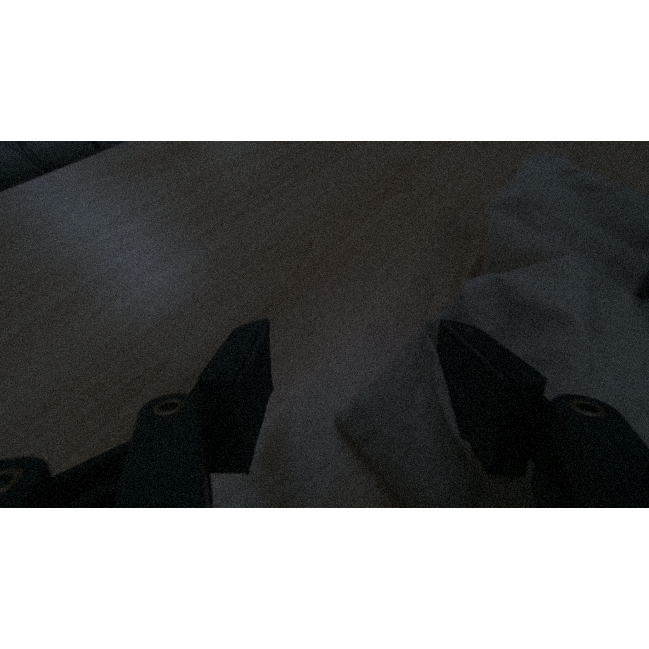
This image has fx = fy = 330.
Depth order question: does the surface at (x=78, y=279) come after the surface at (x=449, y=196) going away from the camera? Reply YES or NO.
NO
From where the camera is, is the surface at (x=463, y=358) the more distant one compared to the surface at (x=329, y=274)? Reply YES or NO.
NO
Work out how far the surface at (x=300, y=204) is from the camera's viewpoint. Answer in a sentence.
The surface at (x=300, y=204) sits about 208 mm away.
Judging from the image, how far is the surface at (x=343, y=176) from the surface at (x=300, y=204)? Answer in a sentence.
My estimate is 43 mm.
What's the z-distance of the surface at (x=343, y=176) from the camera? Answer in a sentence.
The depth is 228 mm.
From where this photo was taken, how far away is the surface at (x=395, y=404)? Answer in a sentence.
It's about 107 mm away.
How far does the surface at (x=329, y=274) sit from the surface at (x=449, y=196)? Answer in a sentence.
The distance is about 107 mm.
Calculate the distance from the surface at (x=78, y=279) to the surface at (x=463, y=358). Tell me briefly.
Estimated: 184 mm.
